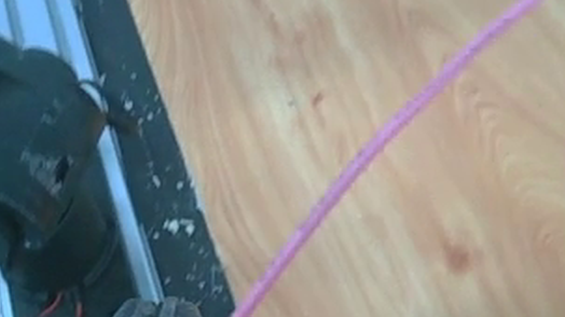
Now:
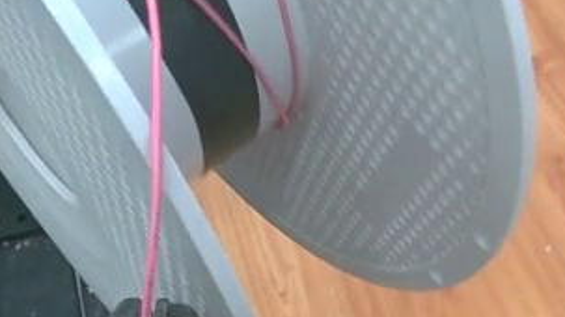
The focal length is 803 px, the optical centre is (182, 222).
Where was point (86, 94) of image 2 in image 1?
moved
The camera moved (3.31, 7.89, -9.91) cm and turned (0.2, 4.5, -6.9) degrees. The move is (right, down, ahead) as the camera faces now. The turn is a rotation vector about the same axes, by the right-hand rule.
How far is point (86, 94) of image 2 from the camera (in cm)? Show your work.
Same point in image 1: it moved, so can't triangulate
Estimated depth ≈ 12.2 cm
